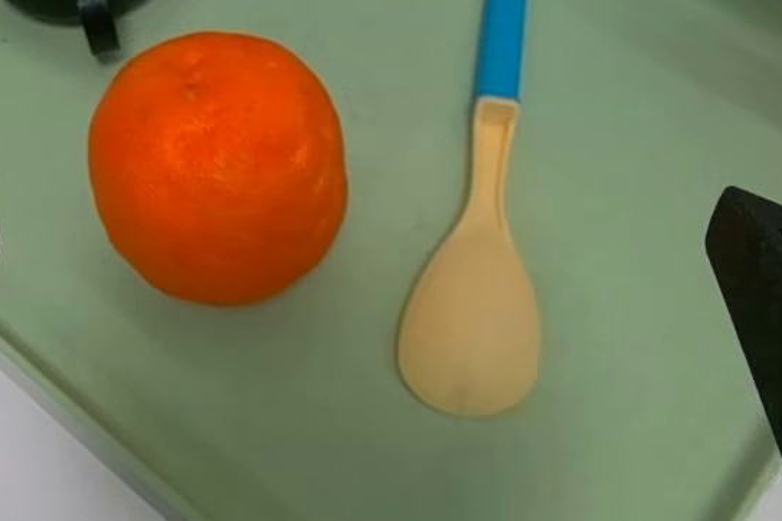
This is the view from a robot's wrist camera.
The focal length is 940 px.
> Pushing a blind up over this picture from the bottom, which disappears first: the beige blue-handled spoon at (468, 349) or the orange fruit at (219, 179)?
The beige blue-handled spoon.
> To shift the view from the orange fruit at (219, 179) toward the beige blue-handled spoon at (468, 349), should the camera pan left or right?
Right.
> With y measured downward from the top of the image, whose center has the lower y number, the orange fruit at (219, 179) or the beige blue-handled spoon at (468, 349)?
The orange fruit.
